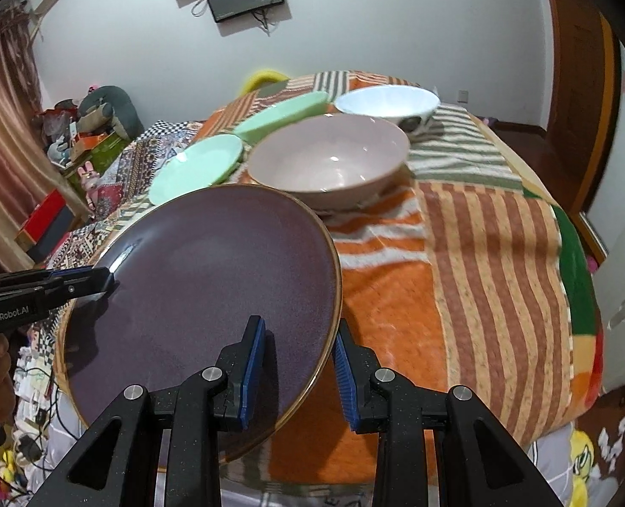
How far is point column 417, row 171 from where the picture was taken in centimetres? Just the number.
24.9
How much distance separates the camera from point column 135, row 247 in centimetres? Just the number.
17.2
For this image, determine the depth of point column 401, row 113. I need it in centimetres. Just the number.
34.3
